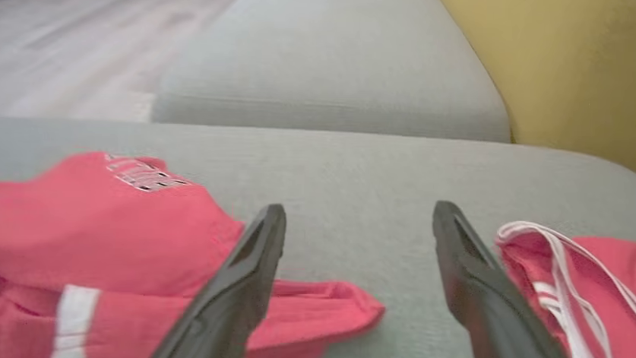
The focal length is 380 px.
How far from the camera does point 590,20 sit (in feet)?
1.396

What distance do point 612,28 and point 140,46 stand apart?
5.352 feet

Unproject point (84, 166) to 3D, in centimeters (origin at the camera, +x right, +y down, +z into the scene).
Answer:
(-14.3, -0.7, 24.3)

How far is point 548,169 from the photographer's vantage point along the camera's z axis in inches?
14.46

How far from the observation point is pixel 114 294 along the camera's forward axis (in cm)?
16.7

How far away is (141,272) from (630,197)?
0.427m

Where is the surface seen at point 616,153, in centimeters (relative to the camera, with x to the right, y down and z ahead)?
(40.9, -3.6, 47.3)

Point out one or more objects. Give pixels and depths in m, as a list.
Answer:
- yellow backrest (626, 17): 0.391 m

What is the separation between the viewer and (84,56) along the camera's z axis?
4.907 feet

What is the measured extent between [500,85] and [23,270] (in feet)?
2.217

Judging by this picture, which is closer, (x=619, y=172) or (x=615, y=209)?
(x=615, y=209)

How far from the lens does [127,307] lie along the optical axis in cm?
16.3

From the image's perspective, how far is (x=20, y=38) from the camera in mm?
1635

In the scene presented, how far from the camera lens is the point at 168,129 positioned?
0.408 meters

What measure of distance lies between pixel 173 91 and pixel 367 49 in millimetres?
309

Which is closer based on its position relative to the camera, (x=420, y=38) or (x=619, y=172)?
(x=619, y=172)

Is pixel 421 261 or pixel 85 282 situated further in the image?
pixel 421 261

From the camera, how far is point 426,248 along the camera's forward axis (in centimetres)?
26.5
